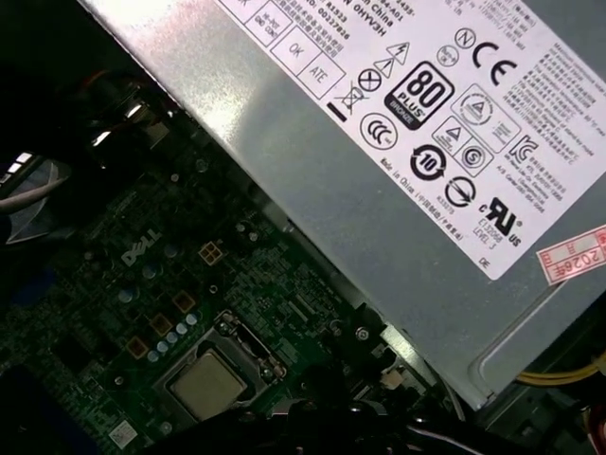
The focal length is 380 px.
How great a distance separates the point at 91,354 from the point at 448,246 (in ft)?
0.708

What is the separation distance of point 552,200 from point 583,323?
0.198 meters

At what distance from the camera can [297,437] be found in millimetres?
90

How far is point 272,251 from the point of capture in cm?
21.6

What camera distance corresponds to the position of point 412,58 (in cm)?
7.2

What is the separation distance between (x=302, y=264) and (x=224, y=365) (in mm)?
71

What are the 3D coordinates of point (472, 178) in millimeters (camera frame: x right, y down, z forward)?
(33, -10, 72)

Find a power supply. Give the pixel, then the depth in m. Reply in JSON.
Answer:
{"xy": [379, 143], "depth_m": 0.072}

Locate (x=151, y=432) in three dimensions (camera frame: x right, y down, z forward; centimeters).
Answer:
(-8.6, 11.4, 21.3)

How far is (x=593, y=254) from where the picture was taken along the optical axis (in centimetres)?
7.1

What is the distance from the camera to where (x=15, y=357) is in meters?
0.214

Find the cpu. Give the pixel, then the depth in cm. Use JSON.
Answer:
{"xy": [206, 387], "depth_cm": 20.8}

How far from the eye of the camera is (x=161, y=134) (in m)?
0.190

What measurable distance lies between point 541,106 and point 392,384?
0.527 ft

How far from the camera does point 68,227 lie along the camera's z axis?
163mm

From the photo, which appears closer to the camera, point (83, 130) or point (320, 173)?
point (320, 173)

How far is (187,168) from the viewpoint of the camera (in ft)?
0.709

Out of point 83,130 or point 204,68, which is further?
point 83,130

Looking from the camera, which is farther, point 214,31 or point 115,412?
point 115,412
